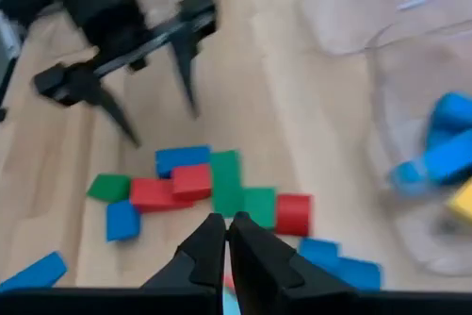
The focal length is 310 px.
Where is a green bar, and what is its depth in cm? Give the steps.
Position in the image: (227, 191)
Edge pixels: (213, 185), (241, 183)
Size in pixels = √((241 − 213)² + (185 − 183)²) = 28 px
True size ≈ 2.8 cm
Depth = focal length × true size ÷ size in pixels = 310 × 2.8 ÷ 28 = 31.0 cm
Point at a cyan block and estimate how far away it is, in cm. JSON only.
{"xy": [40, 276], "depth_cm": 30.9}
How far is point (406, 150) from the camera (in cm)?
28.3
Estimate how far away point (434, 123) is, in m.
0.265
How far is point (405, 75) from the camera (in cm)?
32.2
